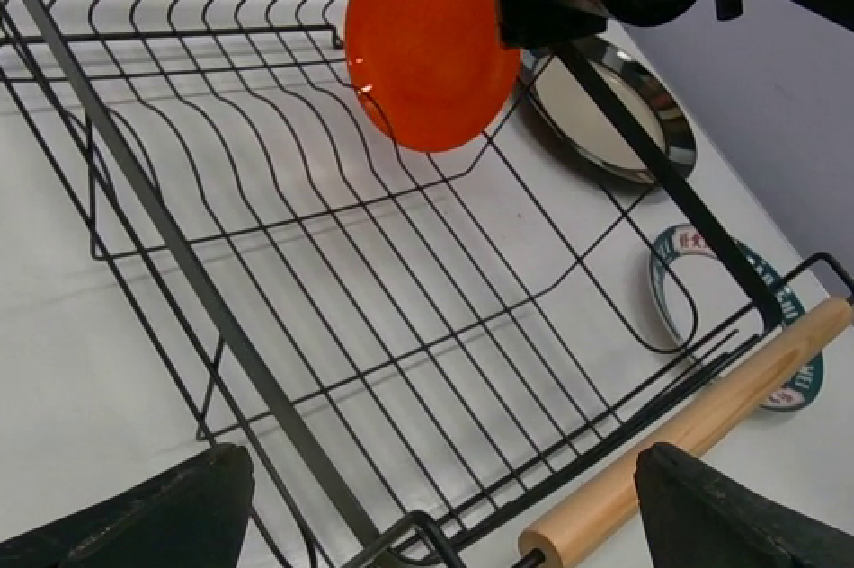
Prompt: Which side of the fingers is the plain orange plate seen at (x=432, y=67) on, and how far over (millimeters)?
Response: Left 20 mm

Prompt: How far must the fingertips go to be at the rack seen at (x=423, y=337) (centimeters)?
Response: 33.6 cm

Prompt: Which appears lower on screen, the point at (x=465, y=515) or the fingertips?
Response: The point at (x=465, y=515)

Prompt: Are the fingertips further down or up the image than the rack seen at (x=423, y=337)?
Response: Down

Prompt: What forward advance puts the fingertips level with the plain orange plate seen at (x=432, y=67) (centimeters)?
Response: 40.3 cm

